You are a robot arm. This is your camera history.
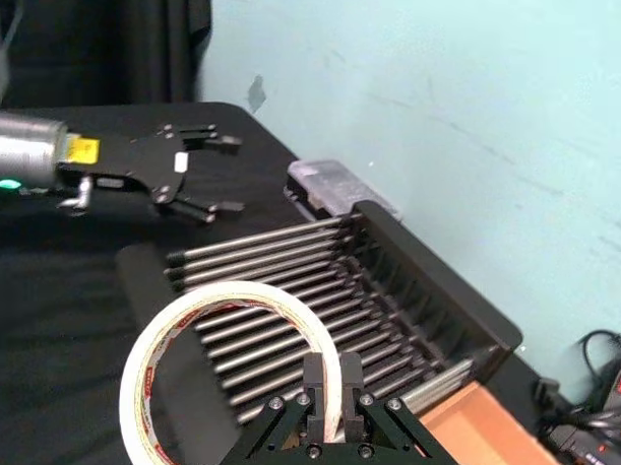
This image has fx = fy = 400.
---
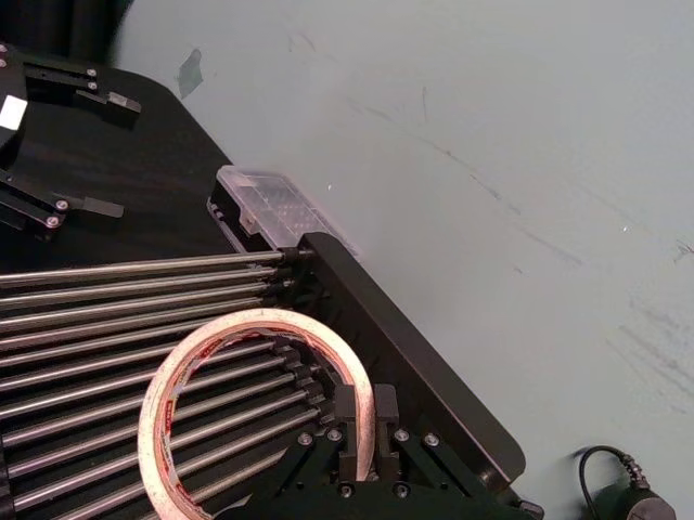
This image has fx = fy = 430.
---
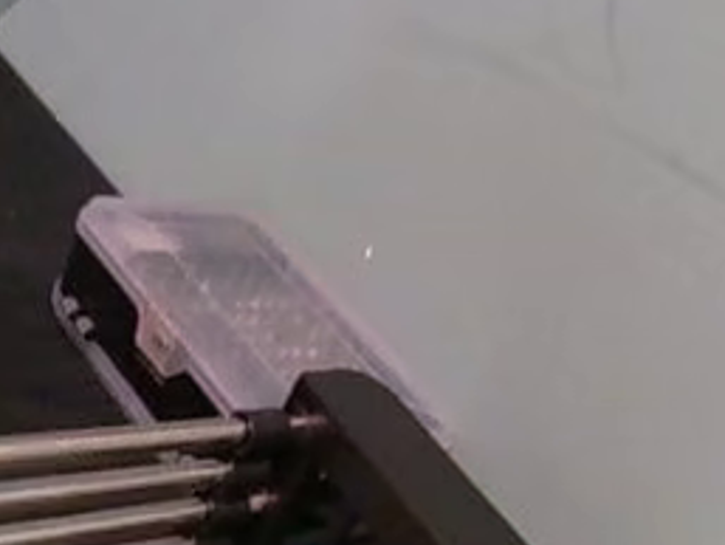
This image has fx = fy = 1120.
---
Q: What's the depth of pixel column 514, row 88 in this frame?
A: Around 16 inches.
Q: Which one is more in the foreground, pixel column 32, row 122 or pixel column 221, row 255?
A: Pixel column 221, row 255.
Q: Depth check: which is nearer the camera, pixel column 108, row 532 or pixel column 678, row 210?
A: Pixel column 108, row 532.
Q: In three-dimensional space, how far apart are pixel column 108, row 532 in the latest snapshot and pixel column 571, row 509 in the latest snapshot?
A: Around 7 inches.
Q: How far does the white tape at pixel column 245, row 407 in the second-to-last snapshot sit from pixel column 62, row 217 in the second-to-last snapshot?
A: Around 6 inches.
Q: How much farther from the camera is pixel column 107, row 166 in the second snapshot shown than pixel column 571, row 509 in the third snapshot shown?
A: 2 inches.
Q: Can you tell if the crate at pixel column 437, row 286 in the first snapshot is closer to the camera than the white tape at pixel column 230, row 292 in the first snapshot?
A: No.
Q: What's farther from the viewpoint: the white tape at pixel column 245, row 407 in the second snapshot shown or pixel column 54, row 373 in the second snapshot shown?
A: The white tape at pixel column 245, row 407 in the second snapshot shown.
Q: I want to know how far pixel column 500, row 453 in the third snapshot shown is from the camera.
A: Around 16 inches.
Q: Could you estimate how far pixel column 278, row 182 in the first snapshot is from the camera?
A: Around 25 inches.
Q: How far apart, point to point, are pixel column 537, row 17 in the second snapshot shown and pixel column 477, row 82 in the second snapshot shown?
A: Around 2 inches.
